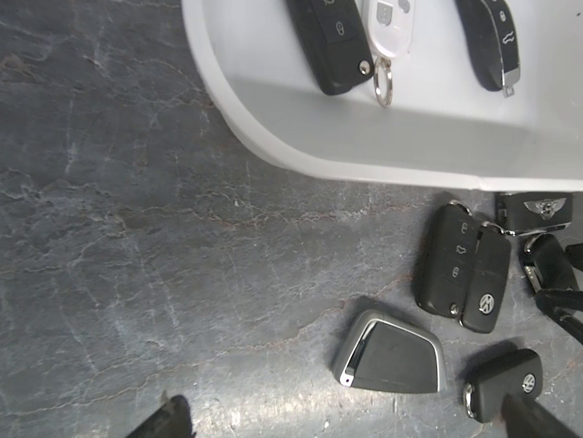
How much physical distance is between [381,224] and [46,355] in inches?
6.59

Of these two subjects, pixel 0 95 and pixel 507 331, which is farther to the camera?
pixel 507 331

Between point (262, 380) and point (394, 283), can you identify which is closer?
point (262, 380)

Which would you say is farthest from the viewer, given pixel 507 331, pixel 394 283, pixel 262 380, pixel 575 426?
pixel 575 426

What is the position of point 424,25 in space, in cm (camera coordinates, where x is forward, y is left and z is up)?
(19.5, -8.4, 11.3)

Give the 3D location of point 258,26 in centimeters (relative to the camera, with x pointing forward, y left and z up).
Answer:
(17.1, 1.5, 9.0)

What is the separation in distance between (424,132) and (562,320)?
0.165 metres

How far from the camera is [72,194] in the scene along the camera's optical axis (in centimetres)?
15.7

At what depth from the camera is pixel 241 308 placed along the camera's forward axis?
174mm

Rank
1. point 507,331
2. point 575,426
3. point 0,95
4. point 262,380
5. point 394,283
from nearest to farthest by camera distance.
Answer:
point 0,95
point 262,380
point 394,283
point 507,331
point 575,426

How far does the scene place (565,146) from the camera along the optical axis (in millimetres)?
193

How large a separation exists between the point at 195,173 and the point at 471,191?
0.175m

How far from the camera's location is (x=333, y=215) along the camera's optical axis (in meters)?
0.186

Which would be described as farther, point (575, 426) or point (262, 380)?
point (575, 426)

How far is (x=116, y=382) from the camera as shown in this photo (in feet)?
0.530

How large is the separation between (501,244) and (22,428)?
0.854 ft

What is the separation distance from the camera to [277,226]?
0.586ft

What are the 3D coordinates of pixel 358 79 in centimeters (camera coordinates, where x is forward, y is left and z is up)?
(16.9, -3.6, 6.8)

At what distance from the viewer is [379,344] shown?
17.9 centimetres

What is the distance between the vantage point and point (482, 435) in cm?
21.9

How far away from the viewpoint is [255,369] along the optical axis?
177mm

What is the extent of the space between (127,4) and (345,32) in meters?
0.098

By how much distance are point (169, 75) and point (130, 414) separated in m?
0.146
